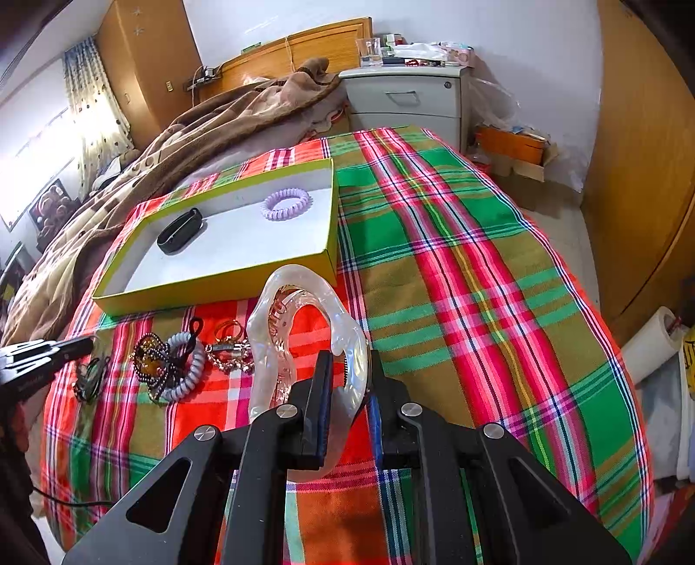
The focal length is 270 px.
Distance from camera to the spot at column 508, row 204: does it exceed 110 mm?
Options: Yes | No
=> Yes
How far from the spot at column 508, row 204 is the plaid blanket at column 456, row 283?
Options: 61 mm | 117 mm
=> 117 mm
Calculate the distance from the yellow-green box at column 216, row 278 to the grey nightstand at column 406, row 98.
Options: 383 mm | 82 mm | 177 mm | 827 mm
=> 827 mm
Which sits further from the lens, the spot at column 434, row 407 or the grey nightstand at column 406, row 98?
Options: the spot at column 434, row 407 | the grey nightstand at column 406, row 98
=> the grey nightstand at column 406, row 98
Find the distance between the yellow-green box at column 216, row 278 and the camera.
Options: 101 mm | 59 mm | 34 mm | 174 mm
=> 174 mm
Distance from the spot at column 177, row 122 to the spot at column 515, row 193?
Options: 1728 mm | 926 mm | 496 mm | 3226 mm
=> 1728 mm
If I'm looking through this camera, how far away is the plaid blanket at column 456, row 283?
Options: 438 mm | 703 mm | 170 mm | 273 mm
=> 170 mm
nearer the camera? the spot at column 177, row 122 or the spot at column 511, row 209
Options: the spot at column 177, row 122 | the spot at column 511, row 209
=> the spot at column 511, row 209
